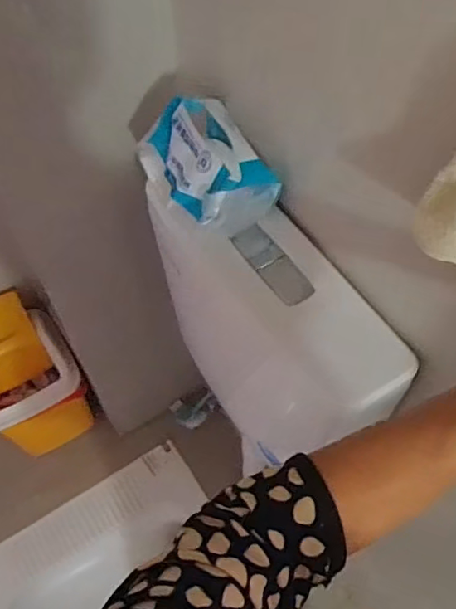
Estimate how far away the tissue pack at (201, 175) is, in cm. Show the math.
Endpoints: (161, 113), (269, 210)
Actual span: about 15.0 cm
Span in pixels = sqrt((269 - 161)^2 + (210 - 113)^2) = 145 px
Focal length: about 560 px
Depth = focal length * actual span / span in pixels = 560 * 15.0 / 145 = 57.9 cm
